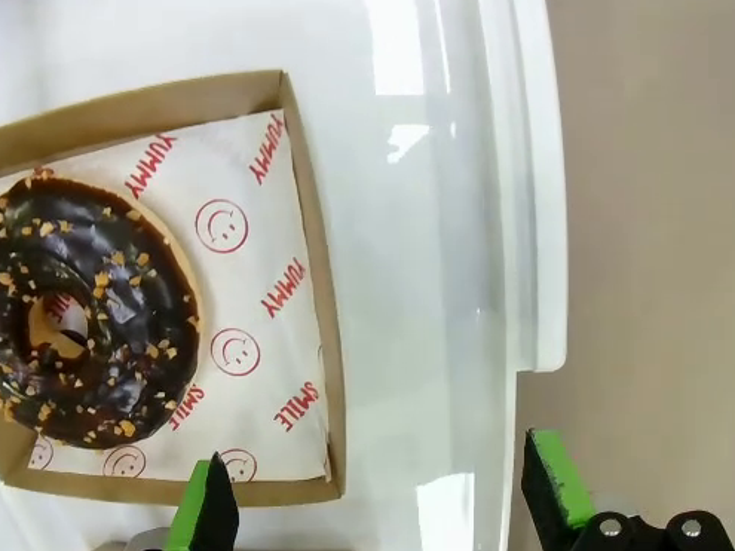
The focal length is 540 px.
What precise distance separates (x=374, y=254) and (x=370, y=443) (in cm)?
7.1

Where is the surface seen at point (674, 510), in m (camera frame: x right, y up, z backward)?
(0.151, -0.110, -0.213)

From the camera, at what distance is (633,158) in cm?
16.7

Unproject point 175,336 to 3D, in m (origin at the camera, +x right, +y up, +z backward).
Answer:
(-0.057, -0.018, -0.153)

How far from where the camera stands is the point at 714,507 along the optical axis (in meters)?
0.214

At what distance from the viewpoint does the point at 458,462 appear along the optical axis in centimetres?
19.2

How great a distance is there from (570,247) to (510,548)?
138 mm

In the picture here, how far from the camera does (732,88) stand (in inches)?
6.25

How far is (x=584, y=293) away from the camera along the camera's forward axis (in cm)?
18.1

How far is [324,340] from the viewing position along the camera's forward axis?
0.166m

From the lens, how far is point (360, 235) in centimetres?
16.7

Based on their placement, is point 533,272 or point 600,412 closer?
point 533,272

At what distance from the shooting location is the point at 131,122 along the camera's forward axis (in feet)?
0.479

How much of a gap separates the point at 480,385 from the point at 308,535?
97mm

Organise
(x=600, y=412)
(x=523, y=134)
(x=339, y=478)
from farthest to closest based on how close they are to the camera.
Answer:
(x=600, y=412)
(x=339, y=478)
(x=523, y=134)

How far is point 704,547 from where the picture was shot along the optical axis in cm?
8.3

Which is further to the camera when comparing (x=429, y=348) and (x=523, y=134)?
(x=429, y=348)

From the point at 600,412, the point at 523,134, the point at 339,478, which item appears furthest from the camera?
the point at 600,412

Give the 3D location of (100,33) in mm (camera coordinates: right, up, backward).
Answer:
(-84, 79, -146)

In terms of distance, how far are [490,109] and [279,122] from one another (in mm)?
61

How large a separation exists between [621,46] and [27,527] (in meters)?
0.333

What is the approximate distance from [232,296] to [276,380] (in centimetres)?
3.4

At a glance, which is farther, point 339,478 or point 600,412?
point 600,412
